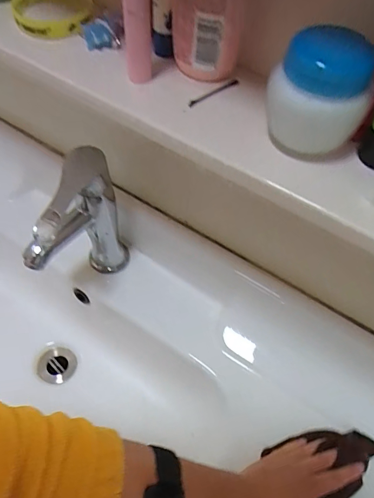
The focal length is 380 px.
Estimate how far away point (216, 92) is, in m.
0.28
